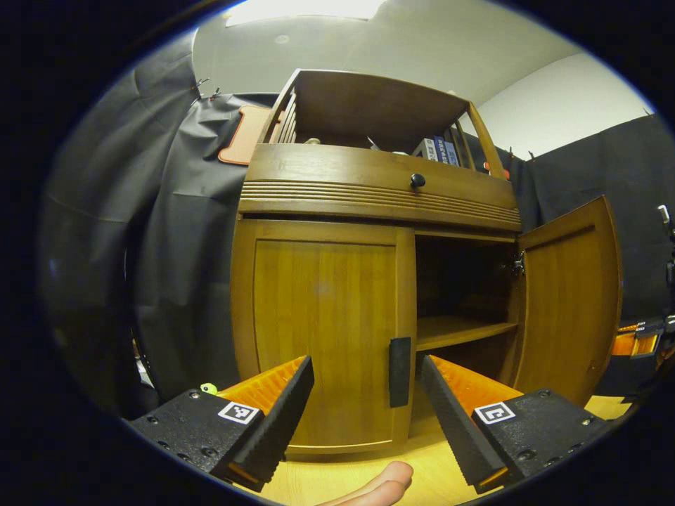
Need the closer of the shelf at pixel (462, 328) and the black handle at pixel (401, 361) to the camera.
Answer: black handle
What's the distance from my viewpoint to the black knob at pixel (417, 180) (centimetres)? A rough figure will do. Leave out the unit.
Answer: 32
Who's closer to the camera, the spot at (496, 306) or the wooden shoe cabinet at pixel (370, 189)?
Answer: wooden shoe cabinet at pixel (370, 189)
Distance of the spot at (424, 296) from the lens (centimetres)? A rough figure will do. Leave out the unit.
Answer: 64
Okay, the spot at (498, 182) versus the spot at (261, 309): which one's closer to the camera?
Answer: spot at (261, 309)
